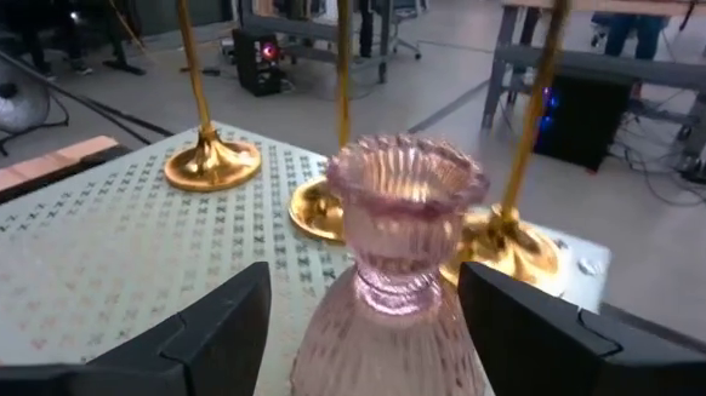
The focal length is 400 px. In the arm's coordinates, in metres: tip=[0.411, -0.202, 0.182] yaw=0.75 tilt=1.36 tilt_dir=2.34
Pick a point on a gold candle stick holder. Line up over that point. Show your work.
Gold candle stick holder: pixel (215, 165)
Spot straight below the gripper: (375, 284)
Gap right in the image: about -0.096 m
Gap up in the image: about 0.162 m
Image right, in the arm's axes = (cos(yaw), sin(yaw)) = (cos(0.75), sin(0.75)) = (0.732, 0.682)
Image up, in the arm's axes = (-sin(yaw), cos(yaw)) = (-0.682, 0.732)
Move = gap right * image right + gap up * image up = -0.096 * (0.732, 0.682) + 0.162 * (-0.682, 0.732) = (-0.181, 0.053) m
Goal = tip + move = (0.411, -0.202) + (-0.181, 0.053) = (0.230, -0.149) m
Distance to move = sqrt((-0.181)^2 + 0.053^2) = 0.189 m
Lined up before the move (within 0.02 m)? 0.189 >= 0.02, so no
